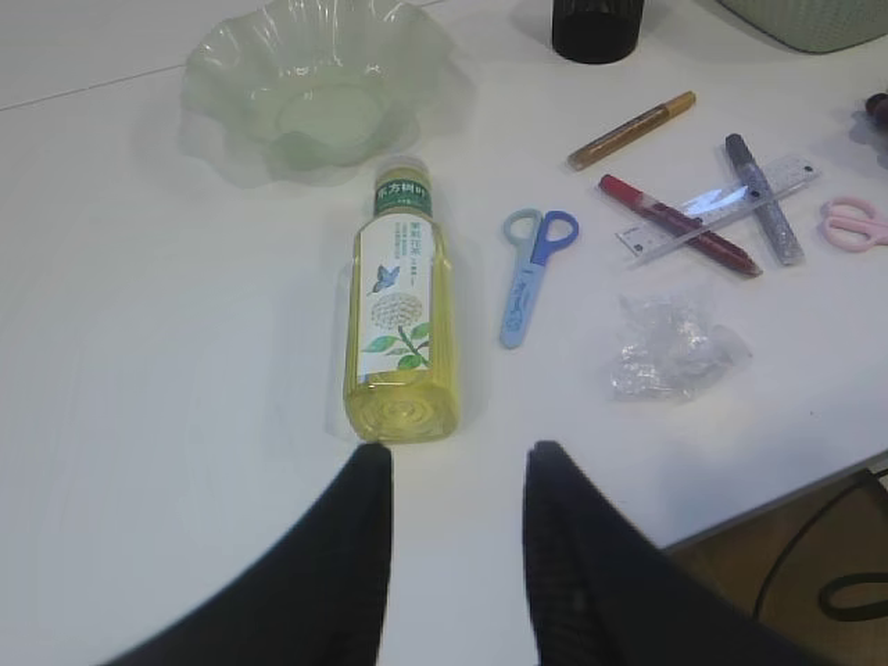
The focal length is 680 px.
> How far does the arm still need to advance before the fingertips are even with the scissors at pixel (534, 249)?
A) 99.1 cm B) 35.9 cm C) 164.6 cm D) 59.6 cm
B
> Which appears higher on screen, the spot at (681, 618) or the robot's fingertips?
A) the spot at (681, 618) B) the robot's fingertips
B
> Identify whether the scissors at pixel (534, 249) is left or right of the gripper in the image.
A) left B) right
B
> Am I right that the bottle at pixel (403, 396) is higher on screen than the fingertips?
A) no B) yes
B
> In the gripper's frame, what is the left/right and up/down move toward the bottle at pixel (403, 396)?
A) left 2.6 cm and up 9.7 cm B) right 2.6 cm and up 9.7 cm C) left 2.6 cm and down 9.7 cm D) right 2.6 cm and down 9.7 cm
C
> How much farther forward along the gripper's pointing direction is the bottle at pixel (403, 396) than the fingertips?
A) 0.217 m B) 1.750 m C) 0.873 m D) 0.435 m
A
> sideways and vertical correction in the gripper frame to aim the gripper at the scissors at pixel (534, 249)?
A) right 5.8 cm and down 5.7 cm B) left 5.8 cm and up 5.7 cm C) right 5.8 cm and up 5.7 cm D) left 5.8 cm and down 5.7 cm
A
